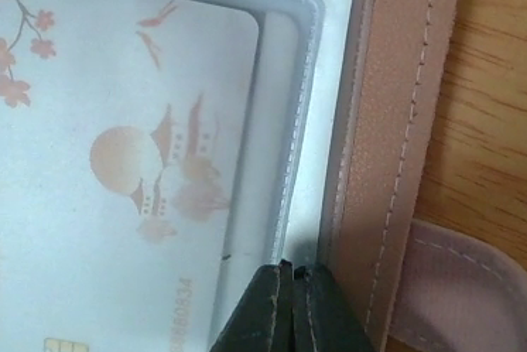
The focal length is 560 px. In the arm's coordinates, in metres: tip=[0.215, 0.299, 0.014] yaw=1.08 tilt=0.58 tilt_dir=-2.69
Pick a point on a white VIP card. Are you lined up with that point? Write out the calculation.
White VIP card: pixel (88, 102)
Going straight down, the gripper lands at: (293, 294)
Gap right in the image ≈ -0.029 m
Gap up in the image ≈ 0.033 m
Image right, in the arm's axes = (cos(yaw), sin(yaw)) = (cos(1.08), sin(1.08)) = (0.471, 0.882)
Image up, in the arm's axes = (-sin(yaw), cos(yaw)) = (-0.882, 0.471)
Move = gap right × image right + gap up × image up = -0.029 × (0.471, 0.882) + 0.033 × (-0.882, 0.471) = (-0.043, -0.010) m
Goal = tip + move = (0.215, 0.299) + (-0.043, -0.010) = (0.172, 0.289) m
Distance to move = √((-0.043)² + (-0.010)²) = 0.044 m
Lined up (within 0.02 m)? 0.044 ≥ 0.02, so no
